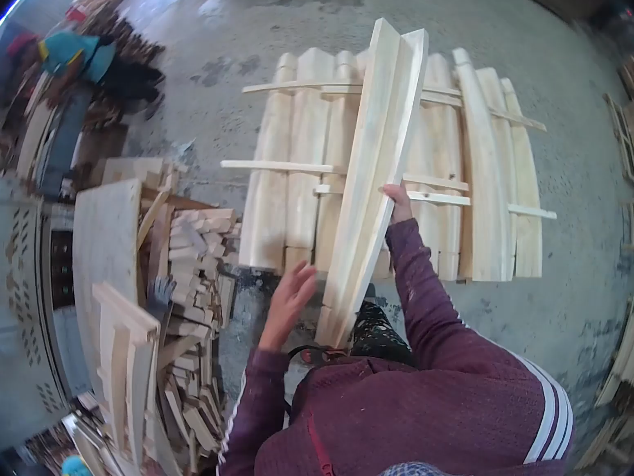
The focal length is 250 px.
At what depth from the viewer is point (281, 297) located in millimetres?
398

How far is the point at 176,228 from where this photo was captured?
36.27 inches

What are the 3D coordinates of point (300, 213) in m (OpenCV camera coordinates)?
(-0.044, -0.063, 0.659)

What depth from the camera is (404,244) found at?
0.418 metres

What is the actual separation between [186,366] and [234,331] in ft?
1.805

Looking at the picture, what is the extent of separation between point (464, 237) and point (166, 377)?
1.205 meters

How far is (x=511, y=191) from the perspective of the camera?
58.0 cm

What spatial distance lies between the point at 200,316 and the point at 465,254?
0.957 metres

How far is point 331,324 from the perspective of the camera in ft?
1.413

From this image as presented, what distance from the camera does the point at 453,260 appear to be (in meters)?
0.611

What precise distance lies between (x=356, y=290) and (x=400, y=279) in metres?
0.078

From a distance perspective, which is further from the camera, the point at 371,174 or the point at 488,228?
the point at 488,228

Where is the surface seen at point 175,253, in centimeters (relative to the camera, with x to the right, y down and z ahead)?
(-55.7, 6.2, 88.4)

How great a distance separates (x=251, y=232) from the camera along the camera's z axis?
663 mm

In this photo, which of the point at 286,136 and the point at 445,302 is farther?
the point at 286,136

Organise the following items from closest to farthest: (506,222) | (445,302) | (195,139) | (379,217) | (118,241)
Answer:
(445,302) < (379,217) < (506,222) < (118,241) < (195,139)

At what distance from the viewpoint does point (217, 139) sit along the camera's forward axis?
1413 millimetres

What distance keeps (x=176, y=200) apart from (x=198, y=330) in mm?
521

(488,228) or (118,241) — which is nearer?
(488,228)

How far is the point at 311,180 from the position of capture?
0.662 m

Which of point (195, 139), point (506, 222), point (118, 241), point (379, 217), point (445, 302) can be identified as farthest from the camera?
point (195, 139)

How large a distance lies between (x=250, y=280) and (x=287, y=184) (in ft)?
2.742

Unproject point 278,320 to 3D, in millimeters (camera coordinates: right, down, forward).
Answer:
(-59, 127, 371)
